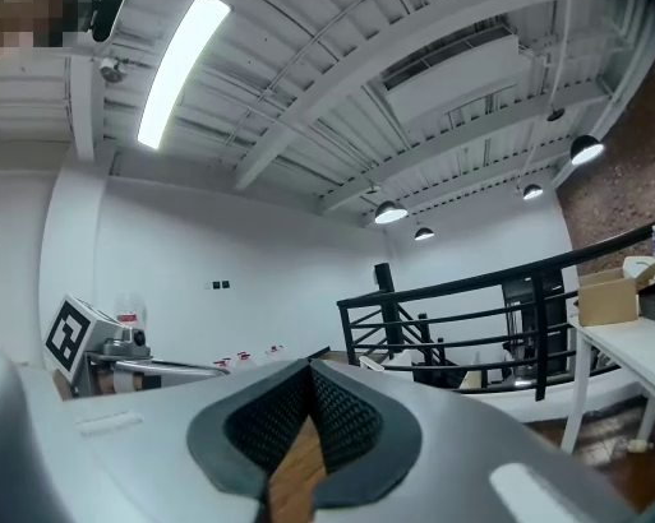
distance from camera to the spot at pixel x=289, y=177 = 10 ft
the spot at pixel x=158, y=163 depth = 6 ft
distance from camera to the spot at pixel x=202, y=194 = 7 ft
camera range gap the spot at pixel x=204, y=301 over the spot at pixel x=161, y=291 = 1 ft
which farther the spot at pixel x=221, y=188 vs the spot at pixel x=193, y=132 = the spot at pixel x=221, y=188
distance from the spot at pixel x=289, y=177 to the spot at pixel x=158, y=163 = 7 ft
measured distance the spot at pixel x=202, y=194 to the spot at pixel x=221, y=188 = 1 ft
